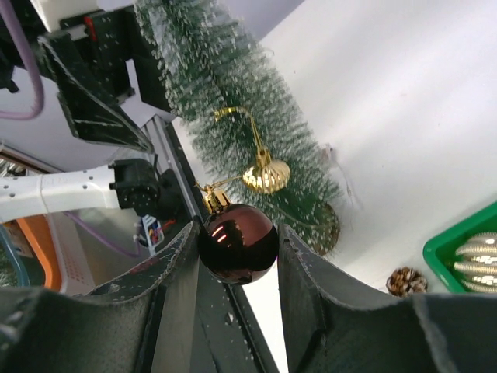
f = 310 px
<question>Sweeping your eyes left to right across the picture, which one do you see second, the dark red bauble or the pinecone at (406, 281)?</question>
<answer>the pinecone</answer>
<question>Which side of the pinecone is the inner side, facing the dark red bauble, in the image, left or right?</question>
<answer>left</answer>
